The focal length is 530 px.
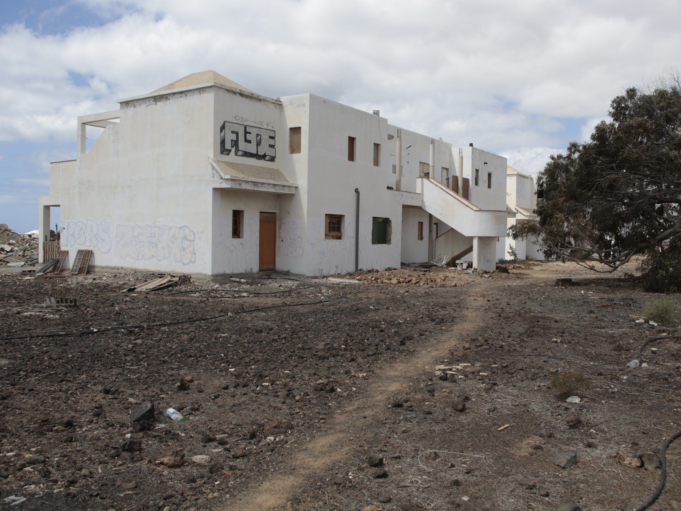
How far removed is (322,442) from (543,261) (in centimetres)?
3587

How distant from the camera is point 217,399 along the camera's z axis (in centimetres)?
639

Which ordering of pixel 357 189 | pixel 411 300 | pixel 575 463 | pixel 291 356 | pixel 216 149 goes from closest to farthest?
pixel 575 463 → pixel 291 356 → pixel 411 300 → pixel 216 149 → pixel 357 189

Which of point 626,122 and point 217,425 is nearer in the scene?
point 217,425

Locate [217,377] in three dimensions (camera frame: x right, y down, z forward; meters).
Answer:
(-1.66, 1.65, 7.24)

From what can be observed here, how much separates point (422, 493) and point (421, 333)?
20.8ft

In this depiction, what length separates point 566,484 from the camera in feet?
13.8

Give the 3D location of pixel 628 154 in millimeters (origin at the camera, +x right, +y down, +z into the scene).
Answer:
(9519, -3318, 17417)

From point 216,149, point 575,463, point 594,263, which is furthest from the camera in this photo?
point 594,263

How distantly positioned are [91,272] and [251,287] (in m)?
9.39

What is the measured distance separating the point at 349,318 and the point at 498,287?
954 cm

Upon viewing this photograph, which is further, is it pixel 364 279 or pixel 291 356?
pixel 364 279

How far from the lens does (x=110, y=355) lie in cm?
803

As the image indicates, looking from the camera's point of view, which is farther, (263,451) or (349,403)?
(349,403)

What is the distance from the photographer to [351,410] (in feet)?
20.0

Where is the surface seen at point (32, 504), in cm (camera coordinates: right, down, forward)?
(-224, 181, 392)

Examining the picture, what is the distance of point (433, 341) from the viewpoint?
32.1ft

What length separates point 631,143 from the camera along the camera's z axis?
17601mm

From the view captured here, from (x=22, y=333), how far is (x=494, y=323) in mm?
9170

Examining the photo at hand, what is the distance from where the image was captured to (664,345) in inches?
344

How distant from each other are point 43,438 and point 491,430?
4327 mm

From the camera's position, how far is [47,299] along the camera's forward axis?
42.8 feet

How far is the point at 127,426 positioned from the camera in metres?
5.44
